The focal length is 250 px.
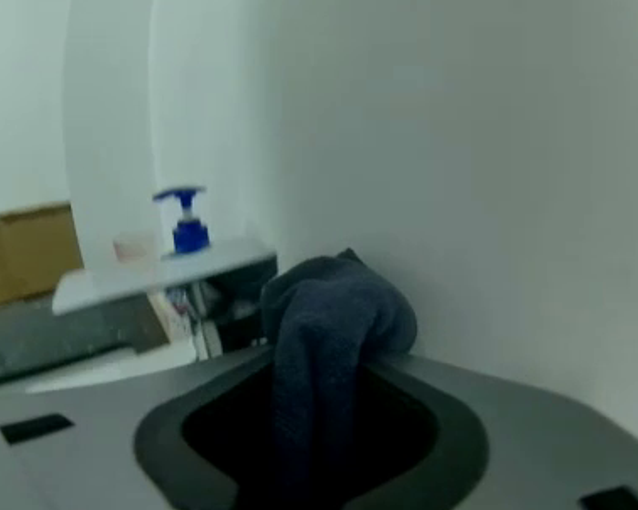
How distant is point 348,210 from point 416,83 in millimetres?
76

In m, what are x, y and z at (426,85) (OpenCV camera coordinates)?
(0.048, -0.072, 0.091)

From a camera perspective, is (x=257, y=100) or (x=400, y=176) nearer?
(x=400, y=176)

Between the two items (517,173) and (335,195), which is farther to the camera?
(335,195)

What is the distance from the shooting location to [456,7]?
0.068m

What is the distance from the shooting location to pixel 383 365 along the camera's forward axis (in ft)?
0.285

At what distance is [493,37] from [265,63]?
158 millimetres

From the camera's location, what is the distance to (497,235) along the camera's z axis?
9.1cm

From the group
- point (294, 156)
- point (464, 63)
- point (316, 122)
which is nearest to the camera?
point (464, 63)

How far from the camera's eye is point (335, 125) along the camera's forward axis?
0.439ft

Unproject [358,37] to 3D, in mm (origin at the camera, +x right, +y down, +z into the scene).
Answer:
(22, -112, 104)

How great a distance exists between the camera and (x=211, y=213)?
0.308 metres

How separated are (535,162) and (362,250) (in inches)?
3.78

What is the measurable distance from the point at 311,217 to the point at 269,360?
0.104m

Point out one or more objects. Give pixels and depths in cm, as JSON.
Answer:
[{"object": "dark blue cloth", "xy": [336, 311], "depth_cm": 9.7}]

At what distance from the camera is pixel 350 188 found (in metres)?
0.139

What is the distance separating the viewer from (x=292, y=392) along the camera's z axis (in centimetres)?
8.8

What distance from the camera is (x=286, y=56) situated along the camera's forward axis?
14.3cm
